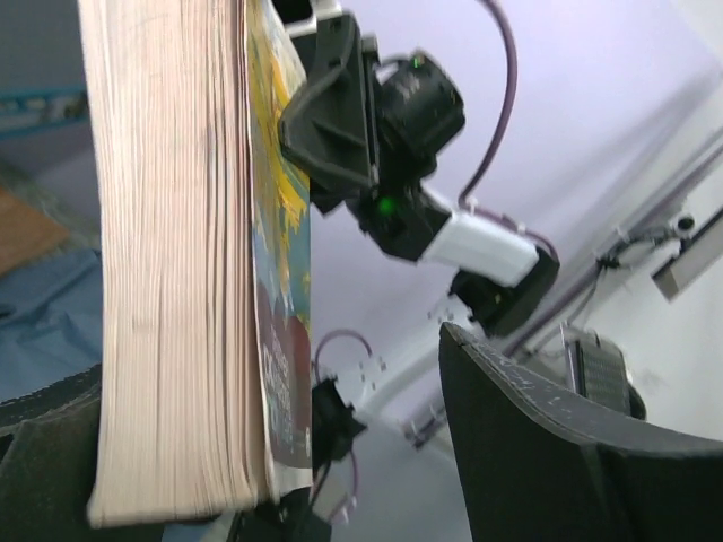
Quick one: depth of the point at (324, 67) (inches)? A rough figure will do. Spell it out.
Ten inches

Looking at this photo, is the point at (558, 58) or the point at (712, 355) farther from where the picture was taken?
The point at (712, 355)

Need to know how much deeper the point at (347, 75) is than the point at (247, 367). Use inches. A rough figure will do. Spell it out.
Seven inches

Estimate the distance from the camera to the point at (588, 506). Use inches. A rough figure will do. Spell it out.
Two inches

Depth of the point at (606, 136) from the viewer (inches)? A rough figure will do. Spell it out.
Thirty-four inches

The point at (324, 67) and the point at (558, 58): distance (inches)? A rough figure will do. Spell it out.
Twenty-eight inches

